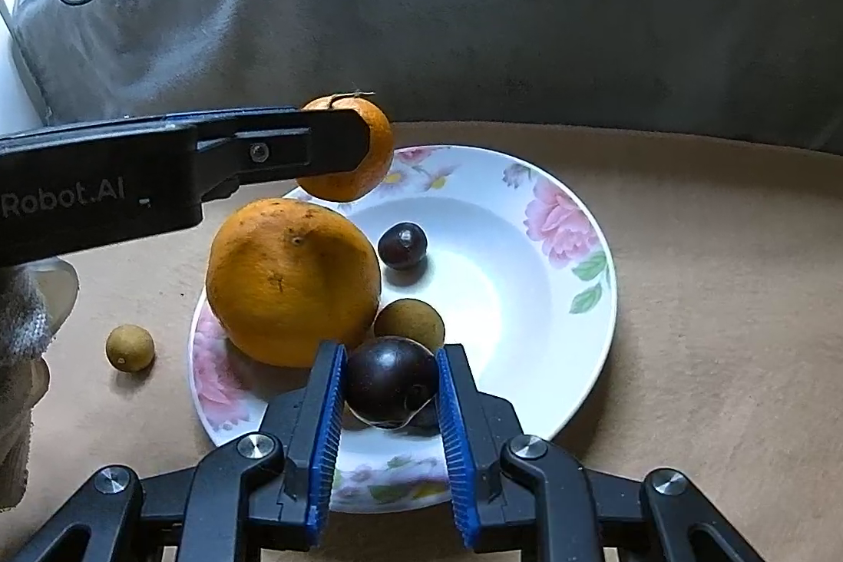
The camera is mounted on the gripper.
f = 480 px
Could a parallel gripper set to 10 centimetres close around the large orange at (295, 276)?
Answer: Yes
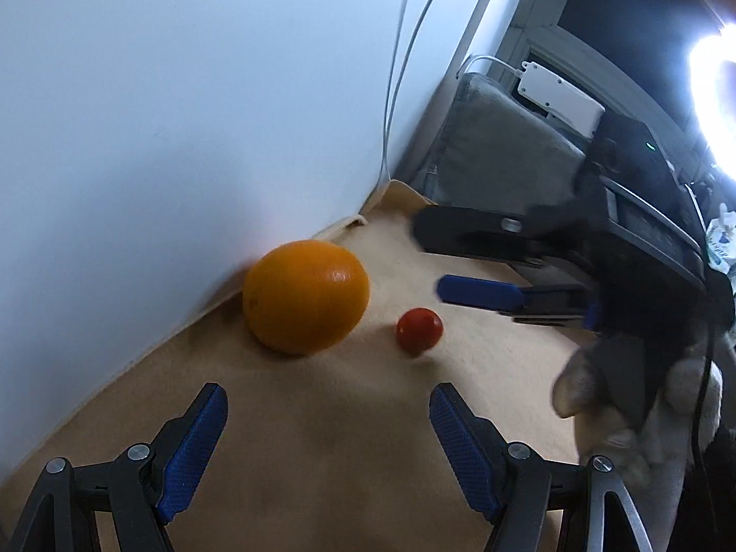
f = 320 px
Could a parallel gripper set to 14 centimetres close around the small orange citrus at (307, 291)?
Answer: Yes
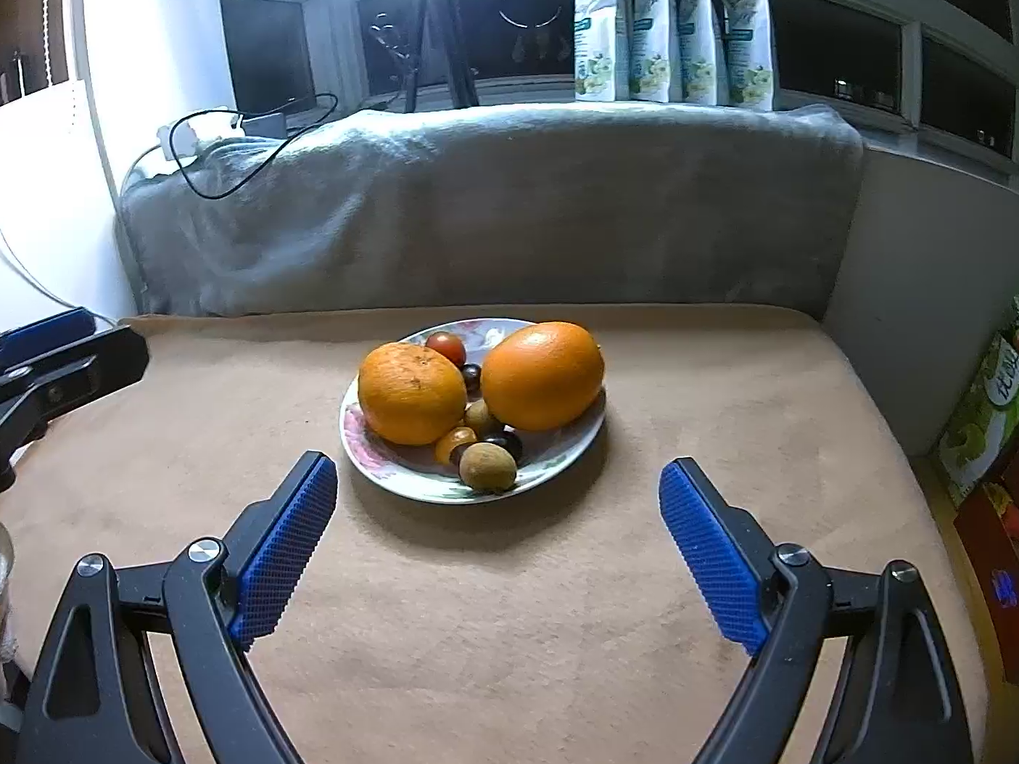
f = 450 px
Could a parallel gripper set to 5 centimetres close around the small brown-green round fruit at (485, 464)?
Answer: Yes
